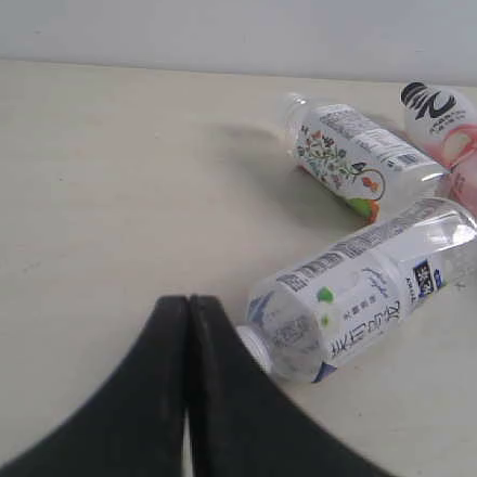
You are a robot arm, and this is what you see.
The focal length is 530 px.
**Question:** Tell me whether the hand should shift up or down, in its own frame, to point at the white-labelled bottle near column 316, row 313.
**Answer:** Down

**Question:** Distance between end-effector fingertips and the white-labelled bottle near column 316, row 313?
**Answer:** About 18 cm

